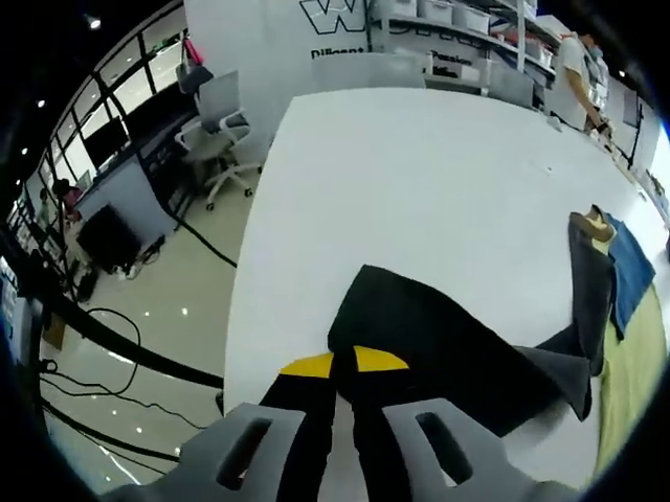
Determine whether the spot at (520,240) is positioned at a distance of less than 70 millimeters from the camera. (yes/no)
No.
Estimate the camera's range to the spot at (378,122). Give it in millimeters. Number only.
355
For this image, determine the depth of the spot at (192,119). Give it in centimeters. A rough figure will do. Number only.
135
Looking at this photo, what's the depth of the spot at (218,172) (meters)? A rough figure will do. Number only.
1.69
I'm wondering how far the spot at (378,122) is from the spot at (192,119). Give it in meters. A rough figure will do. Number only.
1.90
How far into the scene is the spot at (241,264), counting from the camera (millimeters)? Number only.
178
